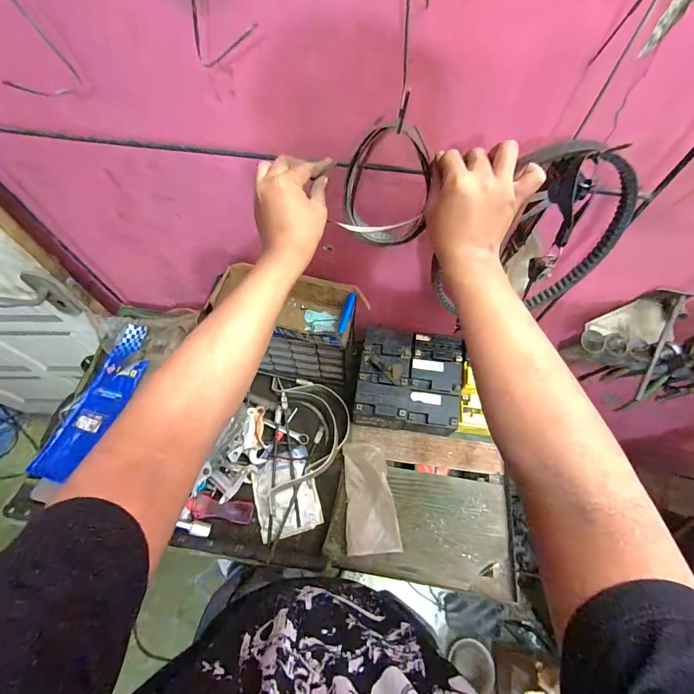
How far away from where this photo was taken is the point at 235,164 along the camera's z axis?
1.933ft

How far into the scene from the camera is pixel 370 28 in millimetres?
356

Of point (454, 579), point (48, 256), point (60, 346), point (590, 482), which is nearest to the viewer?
point (590, 482)

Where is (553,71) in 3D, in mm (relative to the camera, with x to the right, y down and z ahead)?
(223, -298, 375)

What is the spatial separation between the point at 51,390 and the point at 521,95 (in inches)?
71.11

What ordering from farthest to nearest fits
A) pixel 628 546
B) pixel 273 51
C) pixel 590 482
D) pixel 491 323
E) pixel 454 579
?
pixel 454 579 → pixel 273 51 → pixel 491 323 → pixel 590 482 → pixel 628 546

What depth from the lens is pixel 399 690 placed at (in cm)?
25.8

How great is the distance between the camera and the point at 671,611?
0.201 meters

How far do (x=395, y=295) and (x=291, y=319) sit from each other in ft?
0.797

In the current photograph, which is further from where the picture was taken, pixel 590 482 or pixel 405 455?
pixel 405 455

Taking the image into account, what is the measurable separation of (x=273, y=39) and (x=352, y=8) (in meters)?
0.095

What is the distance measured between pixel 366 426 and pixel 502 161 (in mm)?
591

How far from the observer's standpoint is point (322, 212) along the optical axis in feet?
1.322

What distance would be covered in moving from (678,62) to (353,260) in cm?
48.8

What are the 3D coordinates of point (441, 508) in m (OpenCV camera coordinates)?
(0.194, 0.332, 0.712)

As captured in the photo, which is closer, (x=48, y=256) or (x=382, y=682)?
(x=382, y=682)

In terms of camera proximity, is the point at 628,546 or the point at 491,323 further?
the point at 491,323

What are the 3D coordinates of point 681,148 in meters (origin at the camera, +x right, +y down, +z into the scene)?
(0.390, -0.231, 0.404)

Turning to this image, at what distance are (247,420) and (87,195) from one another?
593 mm

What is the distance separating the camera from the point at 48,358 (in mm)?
1119

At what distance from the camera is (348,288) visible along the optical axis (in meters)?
0.648

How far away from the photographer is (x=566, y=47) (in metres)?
0.355

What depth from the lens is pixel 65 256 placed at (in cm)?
76.6
